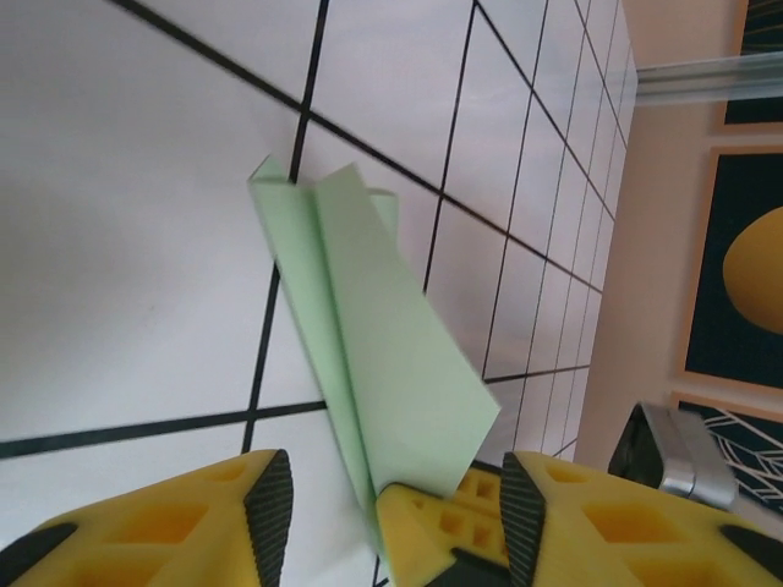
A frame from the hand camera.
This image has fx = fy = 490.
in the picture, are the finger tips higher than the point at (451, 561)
yes

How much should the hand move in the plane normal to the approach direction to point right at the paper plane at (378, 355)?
left: 6 millimeters / down: 27 millimeters

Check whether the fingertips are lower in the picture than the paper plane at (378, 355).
yes

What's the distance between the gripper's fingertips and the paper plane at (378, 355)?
~86 millimeters

